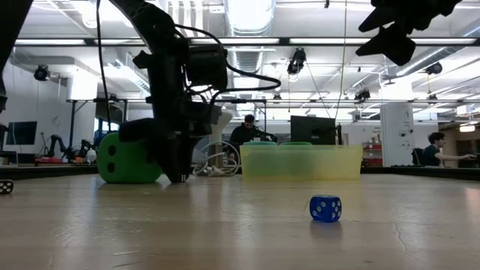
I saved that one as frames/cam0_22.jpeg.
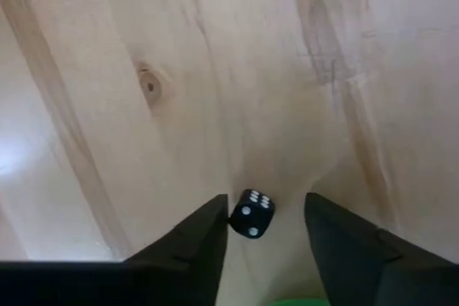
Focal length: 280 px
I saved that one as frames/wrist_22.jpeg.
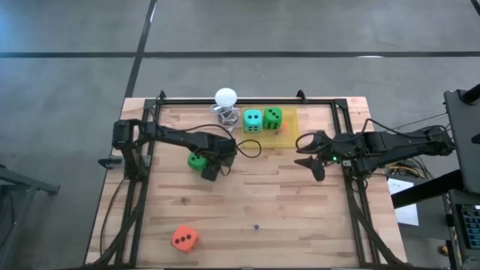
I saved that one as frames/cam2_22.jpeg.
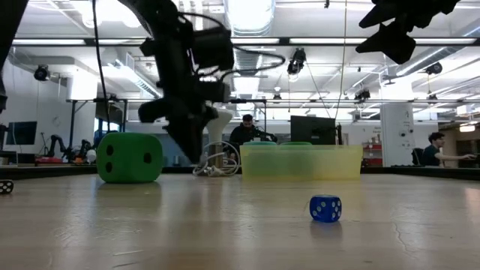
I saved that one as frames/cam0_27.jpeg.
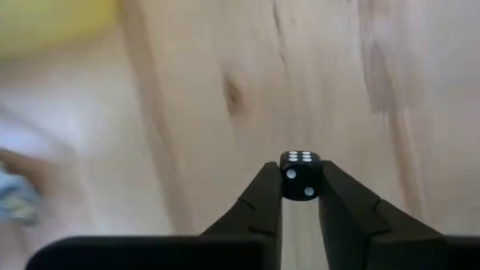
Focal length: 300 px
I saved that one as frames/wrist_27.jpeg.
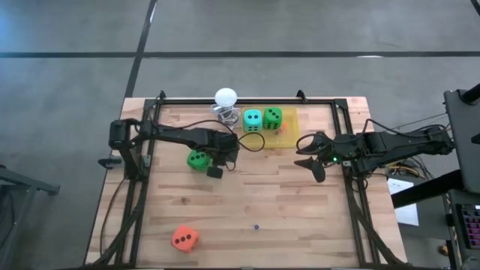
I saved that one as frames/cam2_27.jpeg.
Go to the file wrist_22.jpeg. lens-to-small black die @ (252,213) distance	9.5 centimeters.
